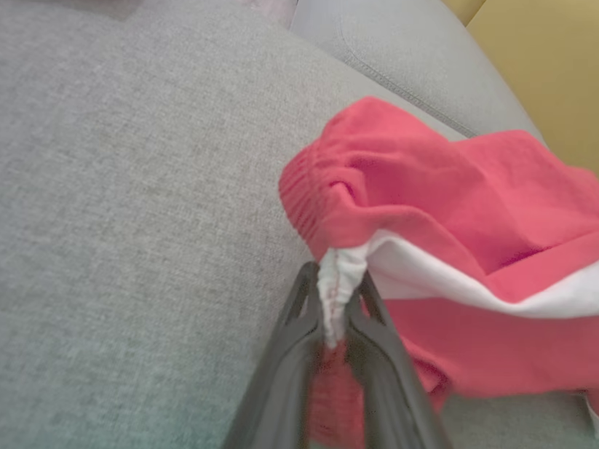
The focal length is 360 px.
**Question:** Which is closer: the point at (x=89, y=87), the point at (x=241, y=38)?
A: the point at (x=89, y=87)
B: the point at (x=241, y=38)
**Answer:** A

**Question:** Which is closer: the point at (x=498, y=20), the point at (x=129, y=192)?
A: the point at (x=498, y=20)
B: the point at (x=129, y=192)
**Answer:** B

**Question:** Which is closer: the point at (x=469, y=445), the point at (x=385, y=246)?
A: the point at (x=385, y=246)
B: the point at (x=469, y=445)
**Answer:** A

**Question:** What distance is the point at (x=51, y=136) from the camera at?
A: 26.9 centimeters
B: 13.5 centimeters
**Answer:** B

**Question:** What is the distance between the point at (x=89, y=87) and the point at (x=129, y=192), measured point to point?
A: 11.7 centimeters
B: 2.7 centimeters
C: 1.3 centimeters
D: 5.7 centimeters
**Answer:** D

